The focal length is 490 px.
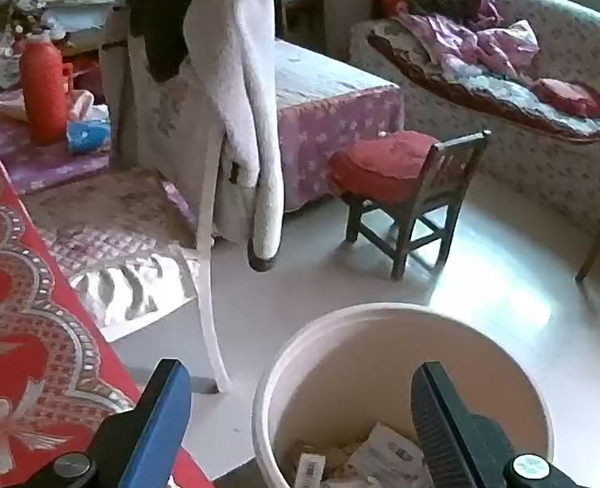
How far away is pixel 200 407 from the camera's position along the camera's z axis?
115.7cm

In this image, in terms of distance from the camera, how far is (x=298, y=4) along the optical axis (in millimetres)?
3087

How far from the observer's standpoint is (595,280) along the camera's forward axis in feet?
5.552

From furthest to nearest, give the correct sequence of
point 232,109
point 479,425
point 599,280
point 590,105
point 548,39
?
point 548,39, point 590,105, point 599,280, point 232,109, point 479,425

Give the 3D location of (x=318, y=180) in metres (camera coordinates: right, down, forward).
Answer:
(0.070, -0.242, 1.844)

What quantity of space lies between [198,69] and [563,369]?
1.333 metres

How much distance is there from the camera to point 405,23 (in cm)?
244.7

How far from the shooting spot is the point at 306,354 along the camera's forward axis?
0.457m

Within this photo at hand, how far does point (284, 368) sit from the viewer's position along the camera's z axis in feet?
1.401

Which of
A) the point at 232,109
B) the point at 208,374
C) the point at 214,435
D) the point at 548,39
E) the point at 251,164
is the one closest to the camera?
the point at 232,109

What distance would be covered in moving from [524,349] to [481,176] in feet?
3.668

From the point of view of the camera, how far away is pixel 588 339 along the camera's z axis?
143.4cm

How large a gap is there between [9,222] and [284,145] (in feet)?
4.063

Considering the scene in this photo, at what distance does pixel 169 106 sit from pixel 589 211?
182.5 centimetres

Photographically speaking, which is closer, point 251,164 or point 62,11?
point 251,164

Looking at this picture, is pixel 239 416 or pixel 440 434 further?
pixel 239 416

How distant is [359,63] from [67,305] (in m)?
2.570

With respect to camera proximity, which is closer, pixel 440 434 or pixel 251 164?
pixel 440 434

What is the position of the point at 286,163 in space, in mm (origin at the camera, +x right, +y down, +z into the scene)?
(-48, -279, 1685)

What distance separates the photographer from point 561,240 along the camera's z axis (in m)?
1.895

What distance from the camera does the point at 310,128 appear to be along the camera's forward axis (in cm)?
168.2

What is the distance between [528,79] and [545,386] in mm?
1702

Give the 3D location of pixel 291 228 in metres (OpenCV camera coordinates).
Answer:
(-0.030, -0.057, 1.787)
